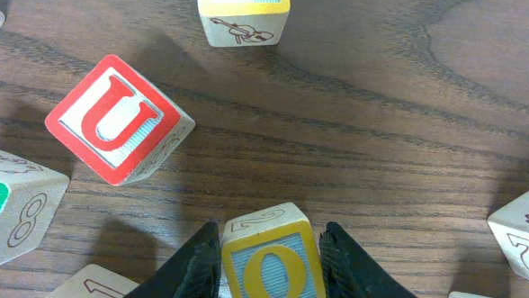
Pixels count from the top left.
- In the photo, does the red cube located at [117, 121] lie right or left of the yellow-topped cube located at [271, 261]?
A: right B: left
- B
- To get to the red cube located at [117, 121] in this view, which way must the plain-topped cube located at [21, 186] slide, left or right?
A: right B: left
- A
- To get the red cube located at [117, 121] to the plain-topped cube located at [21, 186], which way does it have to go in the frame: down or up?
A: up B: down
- B
